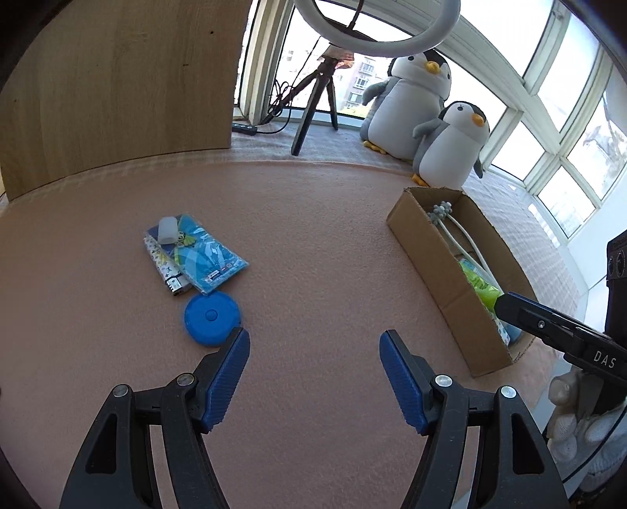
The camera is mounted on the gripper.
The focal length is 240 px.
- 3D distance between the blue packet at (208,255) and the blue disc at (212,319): 7.0 cm
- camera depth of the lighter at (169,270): 20.0 cm
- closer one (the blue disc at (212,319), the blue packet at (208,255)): the blue disc
